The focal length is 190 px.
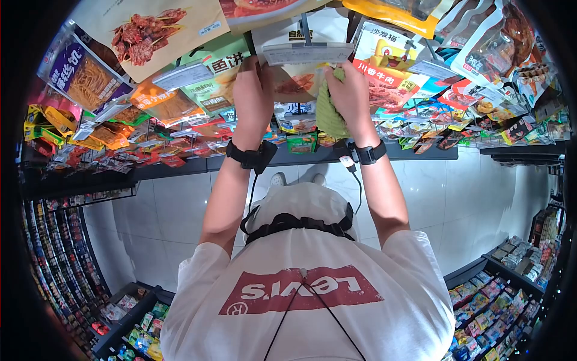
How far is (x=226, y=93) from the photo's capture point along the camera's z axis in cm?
34.7

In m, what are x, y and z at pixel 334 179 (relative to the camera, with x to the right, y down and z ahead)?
(0.325, -0.031, 1.608)

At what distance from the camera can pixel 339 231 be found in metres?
0.424

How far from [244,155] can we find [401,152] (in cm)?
144.3

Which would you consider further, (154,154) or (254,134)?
(154,154)

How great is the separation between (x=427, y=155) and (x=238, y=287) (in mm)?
1635

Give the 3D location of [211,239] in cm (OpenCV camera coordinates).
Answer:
(-18.1, 11.8, 34.9)

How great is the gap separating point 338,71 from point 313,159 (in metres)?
1.090

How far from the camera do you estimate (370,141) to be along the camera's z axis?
31.7 cm

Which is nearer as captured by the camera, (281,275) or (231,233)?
(281,275)

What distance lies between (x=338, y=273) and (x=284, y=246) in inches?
4.71

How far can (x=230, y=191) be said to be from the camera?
343 mm

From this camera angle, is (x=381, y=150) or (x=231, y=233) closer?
(x=381, y=150)

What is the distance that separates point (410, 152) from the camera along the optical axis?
52.52 inches

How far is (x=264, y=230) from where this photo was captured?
1.450 feet

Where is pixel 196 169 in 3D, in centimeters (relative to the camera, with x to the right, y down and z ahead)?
(-91.2, -12.2, 149.0)

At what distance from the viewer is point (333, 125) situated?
40.5cm

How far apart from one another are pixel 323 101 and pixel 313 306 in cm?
36.7

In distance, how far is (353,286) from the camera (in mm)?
216

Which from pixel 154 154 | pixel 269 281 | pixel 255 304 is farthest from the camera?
pixel 154 154

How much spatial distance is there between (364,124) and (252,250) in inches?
12.28

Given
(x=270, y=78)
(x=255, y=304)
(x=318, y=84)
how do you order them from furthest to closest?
(x=318, y=84) > (x=270, y=78) > (x=255, y=304)

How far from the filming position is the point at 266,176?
154.0cm
